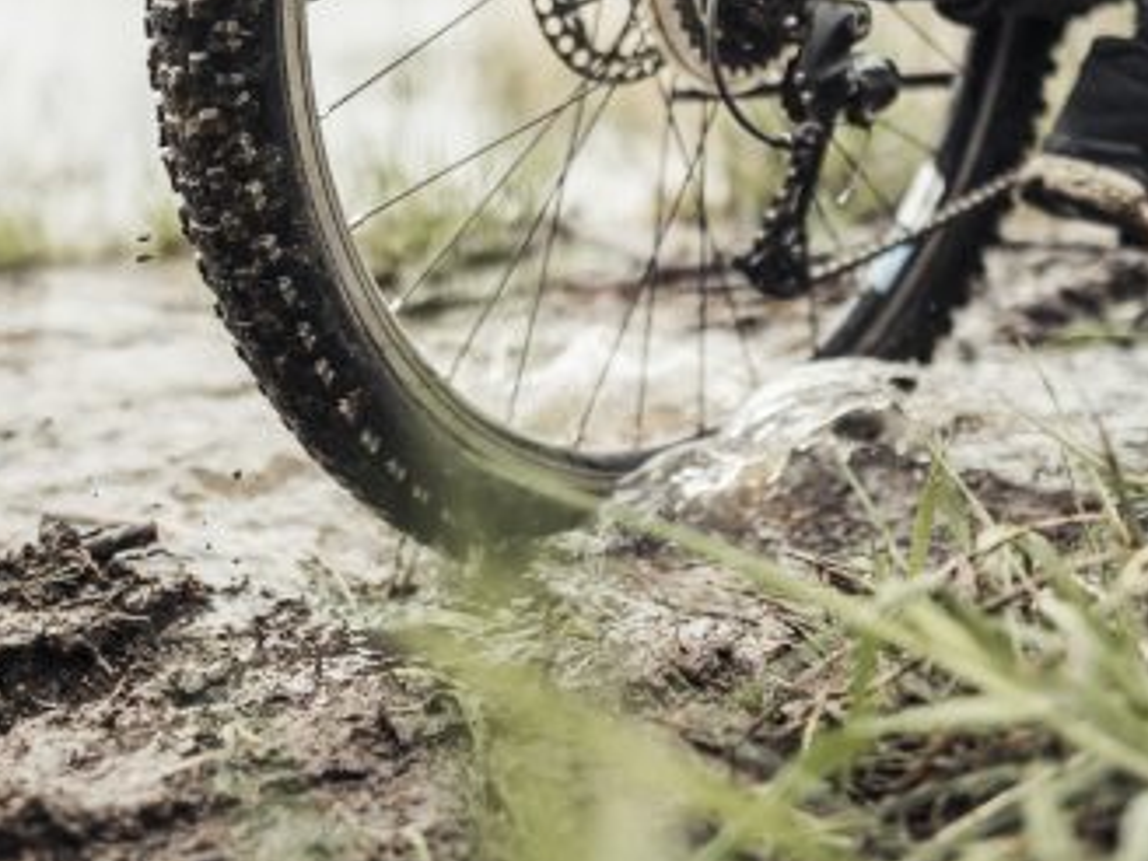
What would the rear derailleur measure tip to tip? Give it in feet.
0.6 ft.

